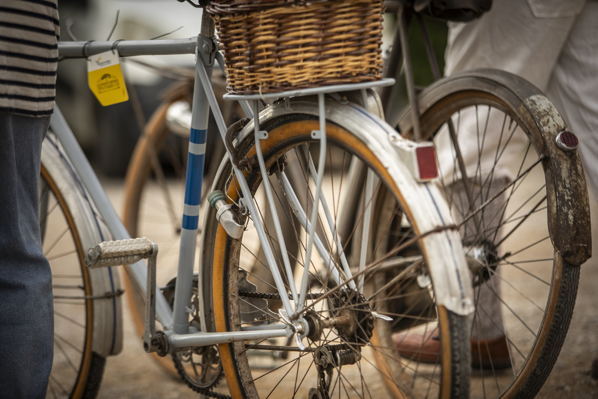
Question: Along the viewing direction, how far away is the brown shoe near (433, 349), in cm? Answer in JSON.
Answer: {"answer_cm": 177.0}

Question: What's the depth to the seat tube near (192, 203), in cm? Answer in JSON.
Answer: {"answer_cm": 138.6}

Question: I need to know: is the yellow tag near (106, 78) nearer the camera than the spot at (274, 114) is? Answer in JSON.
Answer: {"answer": false}

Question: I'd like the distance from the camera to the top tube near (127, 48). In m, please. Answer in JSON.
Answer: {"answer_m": 1.402}

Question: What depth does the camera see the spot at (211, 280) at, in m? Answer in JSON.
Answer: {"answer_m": 1.364}

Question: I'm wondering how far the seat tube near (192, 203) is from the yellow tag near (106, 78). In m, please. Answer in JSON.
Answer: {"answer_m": 0.280}

